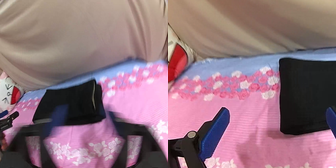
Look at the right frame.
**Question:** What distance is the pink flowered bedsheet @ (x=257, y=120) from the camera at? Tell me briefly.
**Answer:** The pink flowered bedsheet @ (x=257, y=120) sits 26.2 cm from the camera.

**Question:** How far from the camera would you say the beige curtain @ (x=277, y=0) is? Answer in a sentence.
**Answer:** The camera is separated from the beige curtain @ (x=277, y=0) by 24.7 cm.

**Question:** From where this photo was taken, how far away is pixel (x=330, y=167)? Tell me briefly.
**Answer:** Pixel (x=330, y=167) has a depth from the camera of 13.8 cm.

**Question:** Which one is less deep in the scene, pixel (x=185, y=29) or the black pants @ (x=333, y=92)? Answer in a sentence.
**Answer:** Weighing pixel (x=185, y=29) against the black pants @ (x=333, y=92) for camera distance, the nearer is the black pants @ (x=333, y=92).

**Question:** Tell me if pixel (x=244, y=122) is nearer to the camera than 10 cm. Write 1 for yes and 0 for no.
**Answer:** 0

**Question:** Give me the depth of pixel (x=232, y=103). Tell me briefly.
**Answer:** The range from the camera to pixel (x=232, y=103) is 31.7 cm.

